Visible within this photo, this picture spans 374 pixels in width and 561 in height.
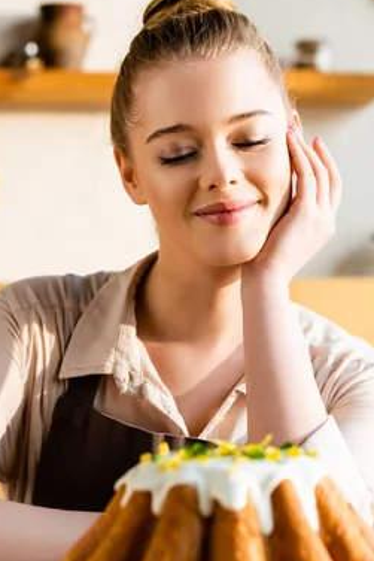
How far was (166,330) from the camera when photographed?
68.3 inches

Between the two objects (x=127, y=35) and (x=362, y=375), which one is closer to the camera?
(x=362, y=375)

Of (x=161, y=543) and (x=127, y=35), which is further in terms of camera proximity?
(x=127, y=35)

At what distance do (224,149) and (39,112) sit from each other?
235cm

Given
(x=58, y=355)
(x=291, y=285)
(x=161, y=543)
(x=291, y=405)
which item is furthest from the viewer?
(x=291, y=285)

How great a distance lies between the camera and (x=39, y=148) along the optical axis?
12.4 ft

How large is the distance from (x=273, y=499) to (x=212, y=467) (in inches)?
1.8

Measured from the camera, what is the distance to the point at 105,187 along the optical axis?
3.77m

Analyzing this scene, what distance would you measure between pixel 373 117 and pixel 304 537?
3130 mm

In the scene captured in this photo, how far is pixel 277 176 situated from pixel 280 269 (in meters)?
0.11

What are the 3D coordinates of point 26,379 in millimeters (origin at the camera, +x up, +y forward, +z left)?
(-129, 1675, 210)

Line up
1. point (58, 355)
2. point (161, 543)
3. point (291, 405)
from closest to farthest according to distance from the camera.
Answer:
point (161, 543) < point (291, 405) < point (58, 355)

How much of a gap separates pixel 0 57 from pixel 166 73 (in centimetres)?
226

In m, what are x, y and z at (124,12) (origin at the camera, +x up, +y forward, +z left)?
(0.79, 3.80, 0.18)

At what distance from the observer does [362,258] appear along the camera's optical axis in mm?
3844

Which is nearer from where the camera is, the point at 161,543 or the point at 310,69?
the point at 161,543

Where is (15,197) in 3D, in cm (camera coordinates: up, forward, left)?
(24, 377, 50)

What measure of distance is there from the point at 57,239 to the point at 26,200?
15 centimetres

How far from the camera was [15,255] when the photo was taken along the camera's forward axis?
3.78 meters

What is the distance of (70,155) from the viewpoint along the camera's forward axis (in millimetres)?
3786

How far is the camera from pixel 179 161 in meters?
1.54

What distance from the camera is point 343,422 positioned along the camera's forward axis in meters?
1.54

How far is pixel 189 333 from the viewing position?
1720mm
